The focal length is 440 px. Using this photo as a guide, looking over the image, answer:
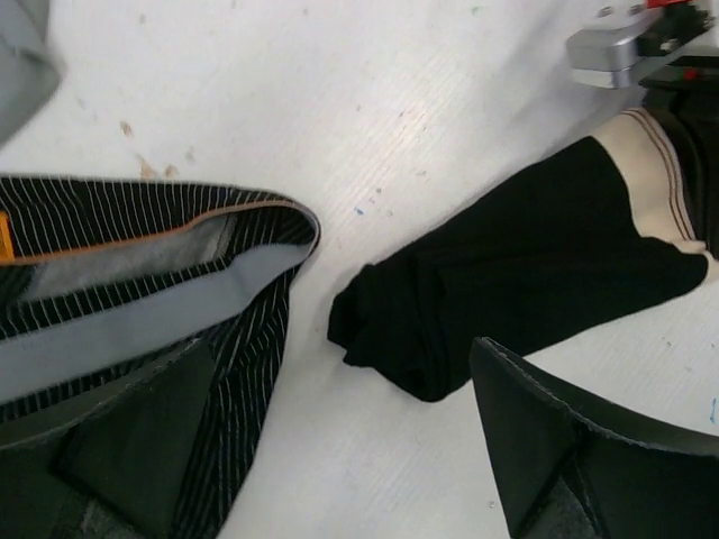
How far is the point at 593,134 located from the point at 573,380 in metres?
0.16

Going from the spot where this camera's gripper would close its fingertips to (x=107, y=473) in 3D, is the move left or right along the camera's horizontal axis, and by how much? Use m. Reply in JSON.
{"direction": "left", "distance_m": 0.043}

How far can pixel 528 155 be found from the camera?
0.29 meters

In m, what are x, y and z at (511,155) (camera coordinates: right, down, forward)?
(0.095, -0.077, 0.285)

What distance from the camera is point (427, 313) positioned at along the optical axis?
0.25m

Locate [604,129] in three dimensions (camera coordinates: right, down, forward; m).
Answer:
(0.152, -0.092, 0.277)

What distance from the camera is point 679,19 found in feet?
0.61

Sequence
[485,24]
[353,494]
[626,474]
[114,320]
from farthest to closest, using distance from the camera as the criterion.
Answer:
[485,24] → [353,494] → [114,320] → [626,474]

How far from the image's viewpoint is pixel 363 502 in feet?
0.86

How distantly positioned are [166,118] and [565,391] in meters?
0.27

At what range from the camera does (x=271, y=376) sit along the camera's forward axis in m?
0.25

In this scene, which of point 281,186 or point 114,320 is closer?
point 114,320

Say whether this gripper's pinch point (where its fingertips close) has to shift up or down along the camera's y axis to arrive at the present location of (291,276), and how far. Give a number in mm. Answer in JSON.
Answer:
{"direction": "up", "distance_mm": 22}

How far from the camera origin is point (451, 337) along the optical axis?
0.25 meters

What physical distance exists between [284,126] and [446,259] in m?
0.13

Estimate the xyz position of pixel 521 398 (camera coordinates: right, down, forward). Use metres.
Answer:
(0.037, 0.029, 0.103)

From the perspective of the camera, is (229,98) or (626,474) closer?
(626,474)

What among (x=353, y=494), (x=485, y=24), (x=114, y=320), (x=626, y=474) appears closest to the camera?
(x=626, y=474)

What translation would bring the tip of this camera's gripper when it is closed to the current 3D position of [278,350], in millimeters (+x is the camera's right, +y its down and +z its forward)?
(-44, 21, 107)

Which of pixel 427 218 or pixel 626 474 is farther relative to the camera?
pixel 427 218

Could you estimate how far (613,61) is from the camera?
19.7 cm

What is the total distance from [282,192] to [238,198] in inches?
1.04

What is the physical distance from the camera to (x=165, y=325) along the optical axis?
0.796 feet

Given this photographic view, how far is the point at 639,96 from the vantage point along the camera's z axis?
29.9 centimetres

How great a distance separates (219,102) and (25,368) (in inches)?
7.25

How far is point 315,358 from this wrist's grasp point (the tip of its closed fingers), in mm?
122

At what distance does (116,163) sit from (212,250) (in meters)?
0.08
